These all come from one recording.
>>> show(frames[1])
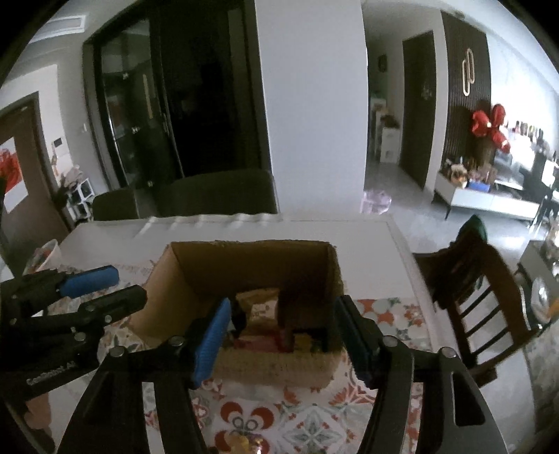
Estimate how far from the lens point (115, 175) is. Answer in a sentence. The camera is separated from point (115, 175) by 1.49 m.
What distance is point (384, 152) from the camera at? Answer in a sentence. The camera sees point (384, 152) at a depth of 2.91 m.
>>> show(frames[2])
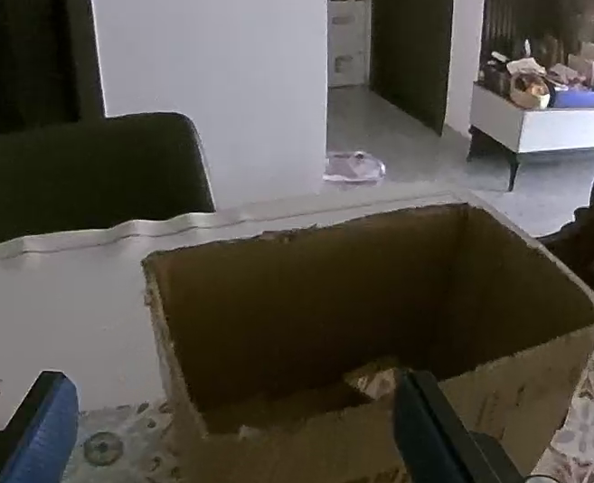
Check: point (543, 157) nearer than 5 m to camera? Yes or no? Yes
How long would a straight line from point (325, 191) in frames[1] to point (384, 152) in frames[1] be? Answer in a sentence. Going straight from point (325, 191) in frames[1] to point (384, 152) in frames[1] covers 2.28 m.
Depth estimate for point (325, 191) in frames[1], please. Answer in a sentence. The z-distance from the camera to point (325, 191) in frames[1] is 1.38 m.
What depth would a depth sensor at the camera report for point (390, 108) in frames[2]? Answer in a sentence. The camera depth at point (390, 108) in frames[2] is 3.33 m.
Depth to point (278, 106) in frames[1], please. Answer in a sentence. From where the picture was taken, point (278, 106) in frames[1] is about 1.06 m away.
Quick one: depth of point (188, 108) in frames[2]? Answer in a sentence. Relative to the camera, point (188, 108) in frames[2] sits at a depth of 1.38 m.
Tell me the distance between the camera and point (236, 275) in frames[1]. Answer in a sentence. Point (236, 275) in frames[1] has a depth from the camera of 0.31 m.
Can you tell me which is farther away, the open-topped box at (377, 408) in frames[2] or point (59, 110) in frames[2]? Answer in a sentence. Seen from the camera, of the open-topped box at (377, 408) in frames[2] and point (59, 110) in frames[2] the further one is point (59, 110) in frames[2].
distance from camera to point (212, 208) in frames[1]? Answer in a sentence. Point (212, 208) in frames[1] sits 0.66 m from the camera.
